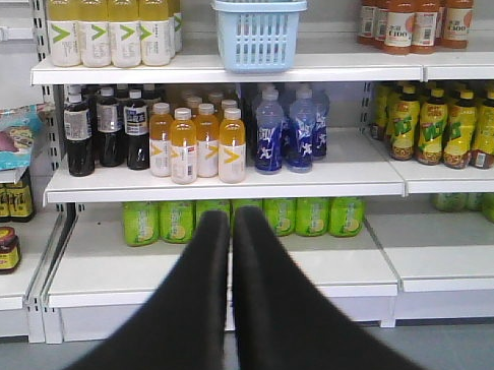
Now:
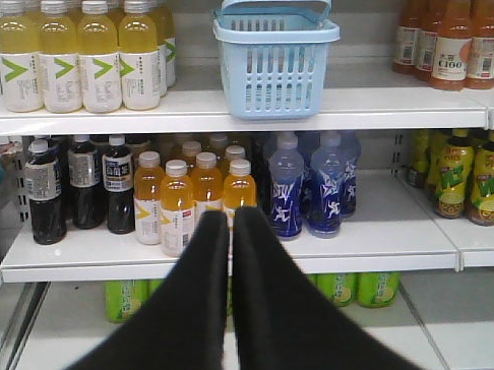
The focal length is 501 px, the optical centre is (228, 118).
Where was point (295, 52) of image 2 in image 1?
[273, 19]
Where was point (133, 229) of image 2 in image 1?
[148, 166]
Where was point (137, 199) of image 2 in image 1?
[152, 140]
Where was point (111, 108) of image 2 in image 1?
[133, 64]
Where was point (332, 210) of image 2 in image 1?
[306, 150]
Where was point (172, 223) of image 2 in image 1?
[179, 156]
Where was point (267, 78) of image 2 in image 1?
[252, 39]
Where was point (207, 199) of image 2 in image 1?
[207, 140]
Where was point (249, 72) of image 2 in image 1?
[238, 34]
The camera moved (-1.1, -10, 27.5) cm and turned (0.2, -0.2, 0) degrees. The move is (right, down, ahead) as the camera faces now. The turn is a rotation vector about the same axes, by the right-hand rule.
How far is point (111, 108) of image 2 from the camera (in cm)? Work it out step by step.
Match in image 1: (133, 64)
Lens distortion: small
With the camera's turn undone = (133, 64) rotated by (-0.2, 0.2, 0) degrees = (135, 66)
Disparity in y = 66 − 108 = -42 px
Pixels from centre = 66 − 118 = -52 px
Depth = (focal length × move down − pixels from centre × move ahead) / disparity = (501 × (-10) − (-52) × 27.5) / (-42) = (-5010 − (-1430)) / (-42) = -3580 / (-42) = 85.2 cm
